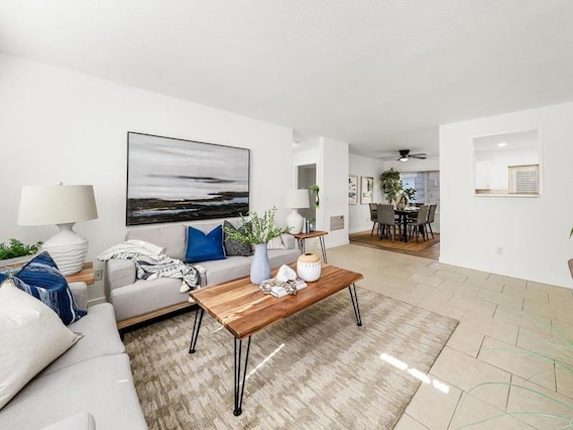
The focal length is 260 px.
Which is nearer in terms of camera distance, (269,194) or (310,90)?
(310,90)

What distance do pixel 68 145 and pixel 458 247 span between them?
5371 mm

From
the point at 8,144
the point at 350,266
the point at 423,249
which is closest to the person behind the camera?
the point at 8,144

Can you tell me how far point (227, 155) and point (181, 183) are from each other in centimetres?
77

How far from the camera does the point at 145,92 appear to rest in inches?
119

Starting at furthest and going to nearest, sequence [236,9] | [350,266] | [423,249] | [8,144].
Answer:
[423,249] > [350,266] > [8,144] > [236,9]

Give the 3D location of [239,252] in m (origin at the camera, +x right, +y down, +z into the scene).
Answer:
(-0.57, 0.47, 3.18)

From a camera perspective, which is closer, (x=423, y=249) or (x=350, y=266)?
(x=350, y=266)

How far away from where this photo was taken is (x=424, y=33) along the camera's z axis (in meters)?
1.91

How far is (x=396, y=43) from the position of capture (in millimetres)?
2036

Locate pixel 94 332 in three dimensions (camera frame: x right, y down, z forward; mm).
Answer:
(-1100, 674, 1512)

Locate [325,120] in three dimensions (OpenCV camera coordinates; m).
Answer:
(0.64, -1.53, 4.10)

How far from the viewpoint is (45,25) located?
1980 mm

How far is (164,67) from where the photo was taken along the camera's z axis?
98.4 inches

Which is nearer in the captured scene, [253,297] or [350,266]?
[253,297]

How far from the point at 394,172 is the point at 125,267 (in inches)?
303

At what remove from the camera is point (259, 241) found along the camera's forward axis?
83.2 inches

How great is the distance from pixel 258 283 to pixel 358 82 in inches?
90.7

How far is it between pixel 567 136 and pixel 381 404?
13.2 feet

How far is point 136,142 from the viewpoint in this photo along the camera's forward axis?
294 centimetres

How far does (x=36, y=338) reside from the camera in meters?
1.16

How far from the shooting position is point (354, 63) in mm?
2334

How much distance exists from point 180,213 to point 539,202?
480 cm
